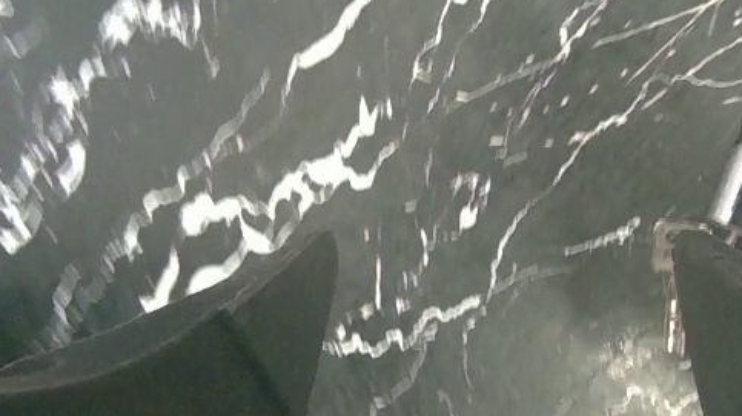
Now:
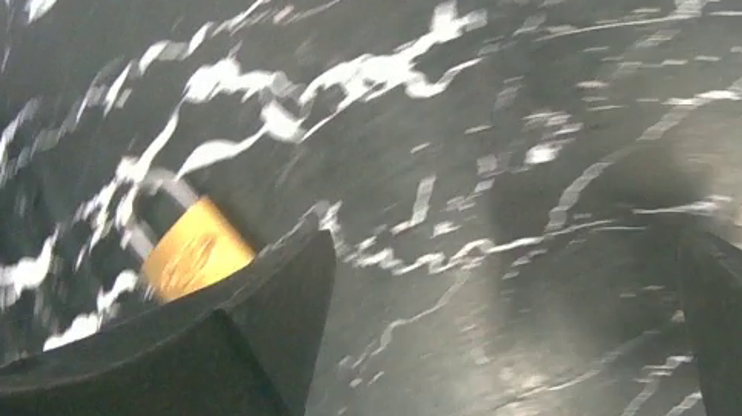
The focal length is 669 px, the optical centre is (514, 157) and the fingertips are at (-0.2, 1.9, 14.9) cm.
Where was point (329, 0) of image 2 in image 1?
[275, 121]
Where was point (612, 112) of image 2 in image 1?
[523, 163]
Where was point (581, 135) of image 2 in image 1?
[498, 192]
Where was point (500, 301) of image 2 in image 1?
[461, 369]
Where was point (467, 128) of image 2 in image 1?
[405, 208]
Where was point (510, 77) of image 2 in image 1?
[429, 152]
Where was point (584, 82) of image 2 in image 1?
[492, 140]
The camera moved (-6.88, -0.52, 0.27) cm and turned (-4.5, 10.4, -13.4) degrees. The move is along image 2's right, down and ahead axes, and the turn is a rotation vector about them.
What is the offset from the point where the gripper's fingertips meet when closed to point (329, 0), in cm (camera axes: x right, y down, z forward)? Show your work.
Same point in image 1: (275, 121)
Lens distortion: small
With the camera's turn undone = (275, 121) rotated by (4.5, -10.4, 13.4) degrees = (148, -12)
Disparity in x = 148 - 329 = -181 px
Pixels from centre = 148 - 514 = -366 px
Depth = (focal length × move right - pixels from centre × move ahead) / disparity = (669 × (-6.88) - (-366) × 0.27) / (-181) = (-4602.72 - (-98.82)) / (-181) = -4503.9 / (-181) = 24.9 cm
Right of the camera = (x - centre x) × depth / focal length = (329 - 514) × 24.9 / 669 = -6.9 cm
Down from the camera = (y - centre y) × depth / focal length = (0 - 157) × 24.9 / 669 = -5.8 cm
Offset = (right, down, depth) - fingertips = (-6.9, -5.8, 24.9) - (-0.2, 1.9, 14.9) = (-6.7, -7.7, 10.0) cm
Between the fingers? no
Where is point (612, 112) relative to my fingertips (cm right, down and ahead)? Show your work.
Same point in image 1: (523, 163)
Lens distortion: small
With the camera's turn undone = (523, 163) rotated by (4.5, -10.4, 13.4) degrees = (406, 98)
Disparity in x = 406 - 612 = -206 px
Pixels from centre = 406 - 514 = -108 px
Depth = (focal length × move right - pixels from centre × move ahead) / disparity = (669 × (-6.88) - (-108) × 0.27) / (-206) = (-4602.72 - (-29.16)) / (-206) = -4573.56 / (-206) = 22.2 cm
Right of the camera = (x - centre x) × depth / focal length = (612 - 514) × 22.2 / 669 = 3.3 cm
Down from the camera = (y - centre y) × depth / focal length = (112 - 157) × 22.2 / 669 = -1.5 cm
Offset = (right, down, depth) - fingertips = (3.3, -1.5, 22.2) - (-0.2, 1.9, 14.9) = (3.5, -3.4, 7.3) cm
Between the fingers? no
